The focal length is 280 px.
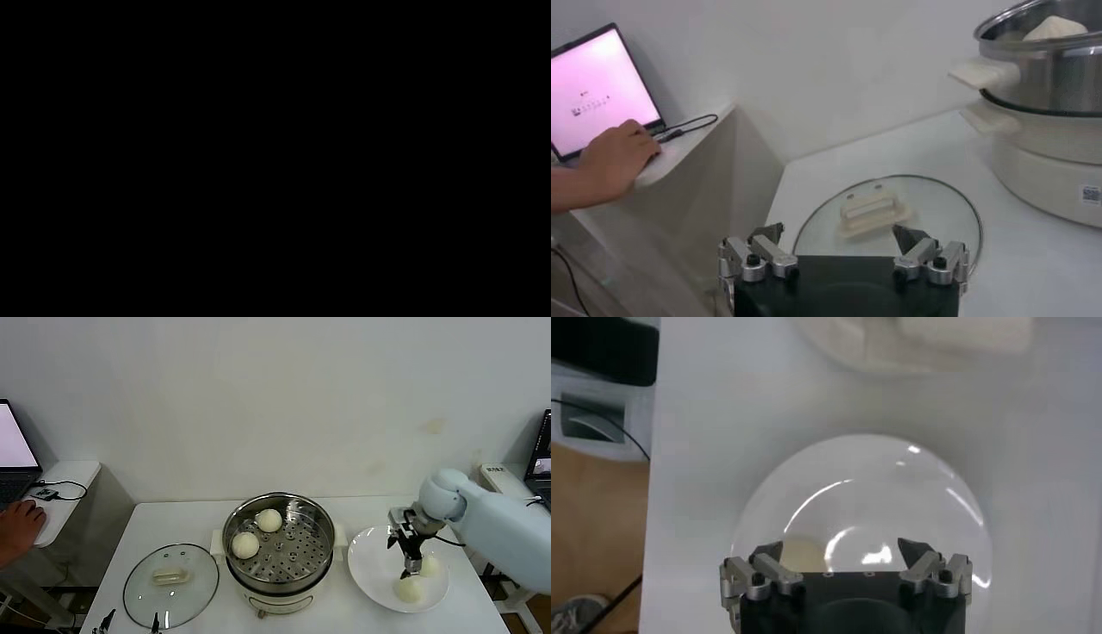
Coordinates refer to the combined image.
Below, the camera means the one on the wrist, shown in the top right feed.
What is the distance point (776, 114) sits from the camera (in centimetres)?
71.3

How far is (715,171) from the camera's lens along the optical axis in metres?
0.794

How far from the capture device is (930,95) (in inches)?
26.38

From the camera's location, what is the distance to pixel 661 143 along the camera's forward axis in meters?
0.556

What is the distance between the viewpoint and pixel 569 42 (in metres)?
0.655

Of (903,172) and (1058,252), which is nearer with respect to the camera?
(1058,252)

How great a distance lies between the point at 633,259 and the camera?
97.9 cm

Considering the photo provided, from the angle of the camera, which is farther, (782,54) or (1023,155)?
(782,54)

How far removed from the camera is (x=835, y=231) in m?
0.459

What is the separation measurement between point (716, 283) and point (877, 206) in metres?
0.852

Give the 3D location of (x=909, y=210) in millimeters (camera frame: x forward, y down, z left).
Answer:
(401, 72, -116)

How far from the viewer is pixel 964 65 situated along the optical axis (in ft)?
1.127

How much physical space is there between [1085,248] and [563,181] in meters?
0.628

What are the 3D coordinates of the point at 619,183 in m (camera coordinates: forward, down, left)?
(0.407, 0.035, 0.302)

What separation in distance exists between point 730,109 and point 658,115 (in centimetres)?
17.3

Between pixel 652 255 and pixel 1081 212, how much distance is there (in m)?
1.131

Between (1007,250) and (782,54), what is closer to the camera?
(1007,250)
